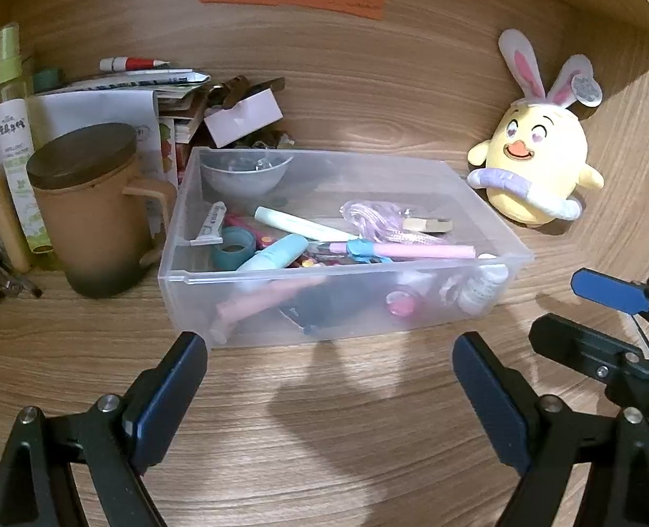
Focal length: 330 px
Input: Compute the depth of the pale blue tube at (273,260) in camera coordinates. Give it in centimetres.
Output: about 23.2cm
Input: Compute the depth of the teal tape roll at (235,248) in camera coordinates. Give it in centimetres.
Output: about 25.7cm
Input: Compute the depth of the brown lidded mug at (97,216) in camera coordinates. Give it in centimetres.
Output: about 17.2cm
